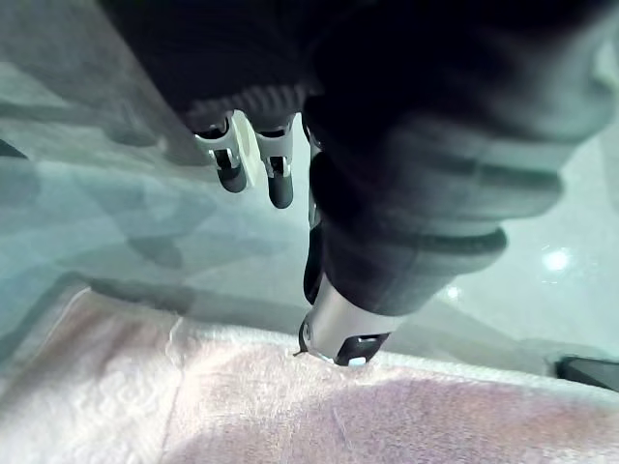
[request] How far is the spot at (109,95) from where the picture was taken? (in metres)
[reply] The z-distance from the camera to the spot at (109,95) is 0.127 m.
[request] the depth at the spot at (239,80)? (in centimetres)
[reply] In this image, the depth of the spot at (239,80) is roughly 8.7 cm.
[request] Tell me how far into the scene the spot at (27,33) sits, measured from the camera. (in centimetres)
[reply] Measured from the camera, the spot at (27,33) is 9.8 cm away.
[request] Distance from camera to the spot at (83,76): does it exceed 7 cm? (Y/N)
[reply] Y
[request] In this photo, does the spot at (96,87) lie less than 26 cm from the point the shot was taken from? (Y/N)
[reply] Y
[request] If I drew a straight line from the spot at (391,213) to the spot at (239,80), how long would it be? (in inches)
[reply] The direct distance between the spot at (391,213) and the spot at (239,80) works out to 2.4 in.
